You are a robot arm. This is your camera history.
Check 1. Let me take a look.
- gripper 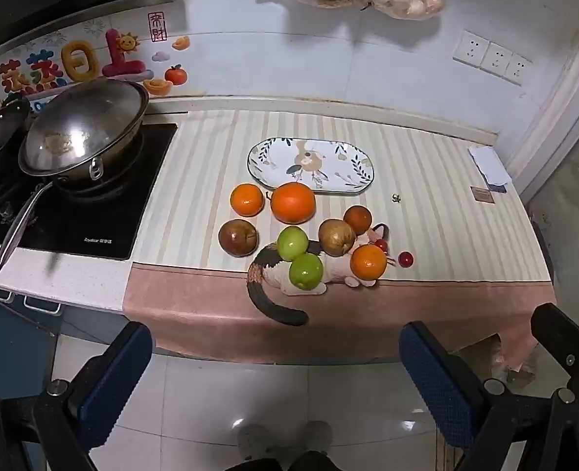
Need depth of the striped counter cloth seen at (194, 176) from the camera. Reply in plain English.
The striped counter cloth seen at (194, 176) sits about 63.2cm away.

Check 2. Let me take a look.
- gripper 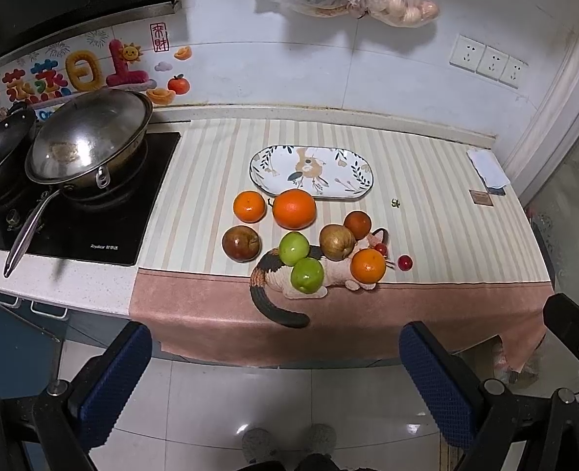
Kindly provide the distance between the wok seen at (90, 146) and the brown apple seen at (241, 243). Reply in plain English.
That's roughly 35.4cm.

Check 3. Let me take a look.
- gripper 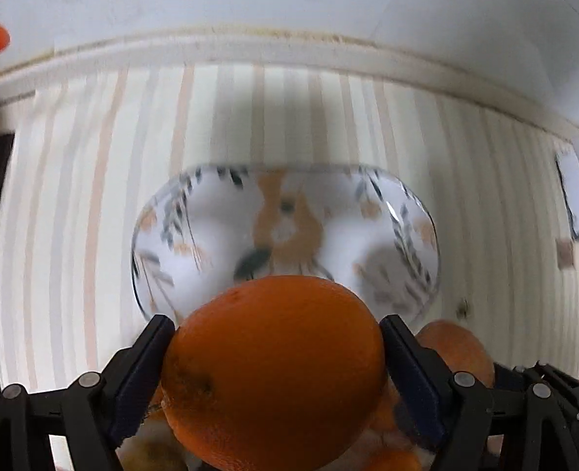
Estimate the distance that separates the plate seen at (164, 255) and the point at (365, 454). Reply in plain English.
Looks like 28.6cm.

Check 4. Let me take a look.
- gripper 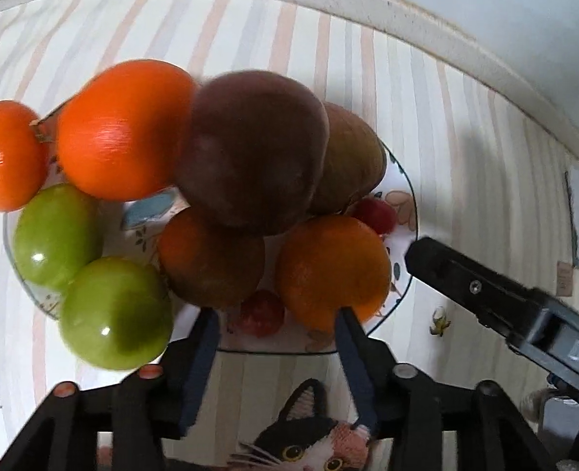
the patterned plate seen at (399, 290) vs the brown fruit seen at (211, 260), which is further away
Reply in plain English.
The patterned plate is more distant.

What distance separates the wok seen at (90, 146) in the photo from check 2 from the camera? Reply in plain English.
The depth is 46.3cm.

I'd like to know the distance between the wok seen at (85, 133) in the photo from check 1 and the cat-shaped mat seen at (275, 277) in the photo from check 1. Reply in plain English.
Estimated: 44.8cm.

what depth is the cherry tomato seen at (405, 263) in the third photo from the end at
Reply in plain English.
That's 55.6cm.

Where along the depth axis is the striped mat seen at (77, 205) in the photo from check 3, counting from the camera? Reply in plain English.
The depth is 24.7cm.

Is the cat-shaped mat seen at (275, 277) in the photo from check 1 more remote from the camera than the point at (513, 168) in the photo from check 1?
No

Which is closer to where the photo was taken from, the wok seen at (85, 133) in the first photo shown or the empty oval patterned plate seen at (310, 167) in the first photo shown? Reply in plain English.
The wok is closest.

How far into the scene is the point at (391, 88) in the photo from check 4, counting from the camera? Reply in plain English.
Approximately 24.3cm.

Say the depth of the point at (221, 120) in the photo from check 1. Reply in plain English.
Looks like 74.0cm.

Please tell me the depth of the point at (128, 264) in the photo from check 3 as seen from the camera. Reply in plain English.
The depth is 24.8cm.

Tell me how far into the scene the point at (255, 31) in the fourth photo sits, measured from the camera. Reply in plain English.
About 21.7cm from the camera.

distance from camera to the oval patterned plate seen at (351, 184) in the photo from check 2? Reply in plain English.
That's 67.0cm.

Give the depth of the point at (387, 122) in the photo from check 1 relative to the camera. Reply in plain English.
The camera is 79.1cm from the point at (387, 122) in the photo from check 1.

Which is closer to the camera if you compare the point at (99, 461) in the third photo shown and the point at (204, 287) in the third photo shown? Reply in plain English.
The point at (99, 461) in the third photo shown is closer.

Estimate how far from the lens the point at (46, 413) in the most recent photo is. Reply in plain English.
4.9cm or so.

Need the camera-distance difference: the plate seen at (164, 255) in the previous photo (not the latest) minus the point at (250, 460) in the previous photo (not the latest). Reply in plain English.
16.8cm farther.

